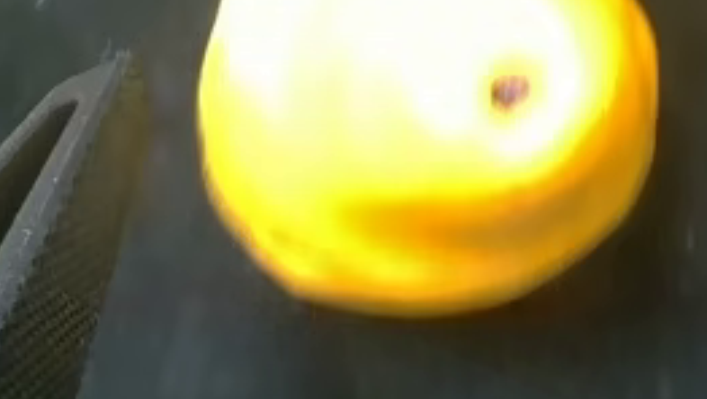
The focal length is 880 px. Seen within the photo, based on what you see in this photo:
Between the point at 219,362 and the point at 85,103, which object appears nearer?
the point at 85,103

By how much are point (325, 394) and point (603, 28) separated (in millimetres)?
110

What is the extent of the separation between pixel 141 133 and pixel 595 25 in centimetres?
6.4

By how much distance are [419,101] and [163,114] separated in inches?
3.81

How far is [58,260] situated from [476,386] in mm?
100

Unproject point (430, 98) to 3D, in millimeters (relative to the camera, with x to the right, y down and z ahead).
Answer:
(8, -11, 93)

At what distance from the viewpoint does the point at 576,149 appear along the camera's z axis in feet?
0.299

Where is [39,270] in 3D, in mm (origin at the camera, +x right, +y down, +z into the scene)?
(-31, 7, 90)

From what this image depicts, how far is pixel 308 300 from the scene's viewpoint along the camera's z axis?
177mm

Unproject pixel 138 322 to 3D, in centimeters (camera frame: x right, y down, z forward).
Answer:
(-4.4, 2.5, 18.5)

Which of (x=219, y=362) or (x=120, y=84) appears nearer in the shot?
(x=120, y=84)

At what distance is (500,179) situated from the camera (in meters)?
0.093

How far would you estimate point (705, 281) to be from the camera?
6.38 inches

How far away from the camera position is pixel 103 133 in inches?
4.29

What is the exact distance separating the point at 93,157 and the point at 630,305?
0.105m

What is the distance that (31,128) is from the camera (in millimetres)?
108

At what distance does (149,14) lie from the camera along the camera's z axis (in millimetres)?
176

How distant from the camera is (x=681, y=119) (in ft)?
0.523

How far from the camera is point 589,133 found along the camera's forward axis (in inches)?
3.58
